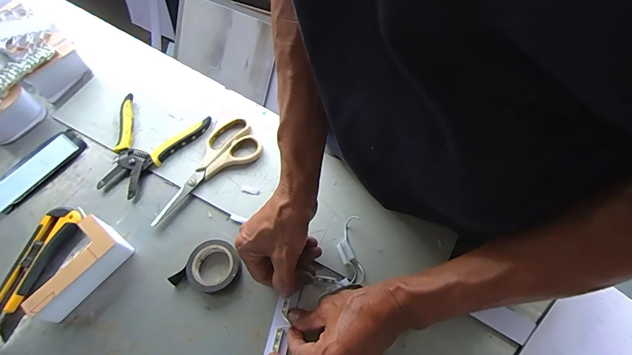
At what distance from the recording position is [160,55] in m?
0.62

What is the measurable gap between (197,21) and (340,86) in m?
1.31

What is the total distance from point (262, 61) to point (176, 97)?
33.15 inches

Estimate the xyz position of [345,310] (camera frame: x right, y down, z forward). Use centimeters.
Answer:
(2.8, 12.8, 34.4)

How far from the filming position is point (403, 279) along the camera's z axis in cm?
34.6

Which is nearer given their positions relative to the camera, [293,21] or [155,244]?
[293,21]

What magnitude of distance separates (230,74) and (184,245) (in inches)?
42.17

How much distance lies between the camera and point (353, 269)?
0.43m

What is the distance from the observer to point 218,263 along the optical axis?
43.8 centimetres

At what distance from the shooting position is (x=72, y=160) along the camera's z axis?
0.52 metres

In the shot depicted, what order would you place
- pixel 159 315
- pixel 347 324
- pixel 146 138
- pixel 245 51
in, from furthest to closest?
pixel 245 51 → pixel 146 138 → pixel 159 315 → pixel 347 324

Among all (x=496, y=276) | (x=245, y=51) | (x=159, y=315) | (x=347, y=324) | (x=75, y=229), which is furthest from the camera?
(x=245, y=51)

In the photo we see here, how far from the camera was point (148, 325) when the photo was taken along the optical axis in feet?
1.36

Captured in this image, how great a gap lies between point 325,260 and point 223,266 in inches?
4.87

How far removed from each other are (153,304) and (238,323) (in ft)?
0.35

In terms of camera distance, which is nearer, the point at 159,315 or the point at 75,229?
the point at 159,315

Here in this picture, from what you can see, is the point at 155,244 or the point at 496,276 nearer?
the point at 496,276

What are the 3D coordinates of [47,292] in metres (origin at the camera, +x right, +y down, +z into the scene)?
(-0.291, 0.125, 0.388)

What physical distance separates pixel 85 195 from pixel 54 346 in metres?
0.19

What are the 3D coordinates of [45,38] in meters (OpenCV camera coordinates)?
(-0.432, -0.221, 0.572)

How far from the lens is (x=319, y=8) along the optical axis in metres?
0.28

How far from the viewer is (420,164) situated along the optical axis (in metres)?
0.29

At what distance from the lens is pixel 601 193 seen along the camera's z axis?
0.27 m
